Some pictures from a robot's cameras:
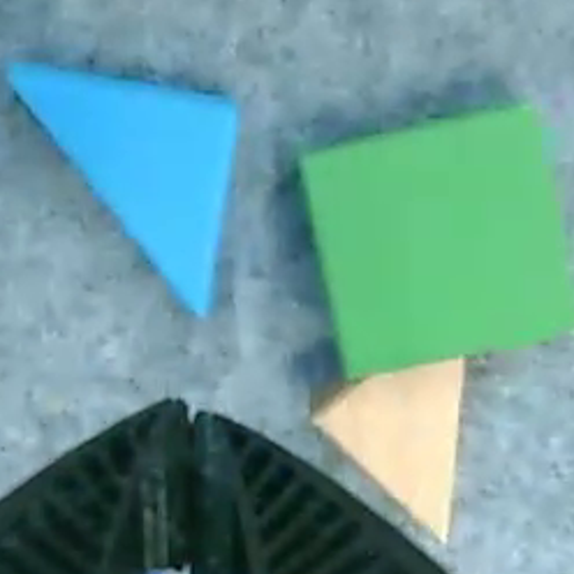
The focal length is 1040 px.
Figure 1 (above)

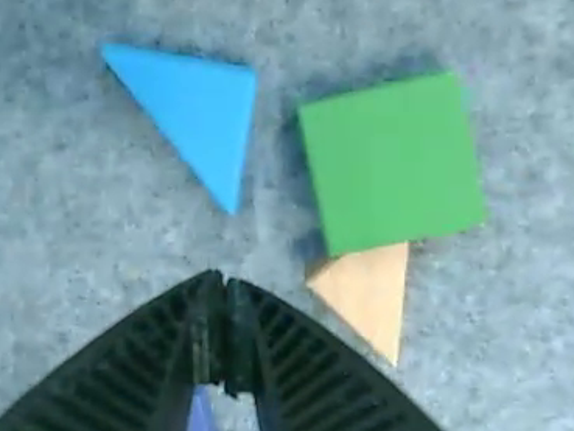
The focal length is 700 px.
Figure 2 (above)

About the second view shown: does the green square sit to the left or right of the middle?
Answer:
right
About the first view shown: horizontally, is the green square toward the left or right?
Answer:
right
